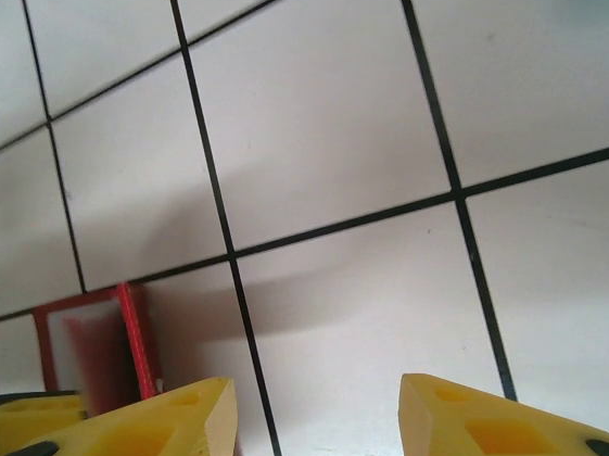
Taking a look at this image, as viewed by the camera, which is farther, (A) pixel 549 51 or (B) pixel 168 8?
(B) pixel 168 8

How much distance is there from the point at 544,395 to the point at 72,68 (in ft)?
0.877

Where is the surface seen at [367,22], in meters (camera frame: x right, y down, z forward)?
(0.024, -0.079, 0.166)

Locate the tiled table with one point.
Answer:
(319,116)

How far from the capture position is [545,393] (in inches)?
5.60

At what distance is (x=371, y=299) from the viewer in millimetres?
167

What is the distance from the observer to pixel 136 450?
0.215ft

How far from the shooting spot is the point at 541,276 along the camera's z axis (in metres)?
0.142

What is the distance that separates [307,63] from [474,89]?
0.067m

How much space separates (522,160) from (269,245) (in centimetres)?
10.2

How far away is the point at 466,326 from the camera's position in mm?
153

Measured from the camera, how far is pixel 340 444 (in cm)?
17.3

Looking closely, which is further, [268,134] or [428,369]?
[268,134]

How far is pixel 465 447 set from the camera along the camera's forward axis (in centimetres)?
5.9

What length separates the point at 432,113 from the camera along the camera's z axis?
0.156m

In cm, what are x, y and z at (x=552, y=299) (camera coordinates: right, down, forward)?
(8.3, 2.4, 14.1)

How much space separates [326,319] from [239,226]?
0.056 metres

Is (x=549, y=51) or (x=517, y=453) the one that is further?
(x=549, y=51)
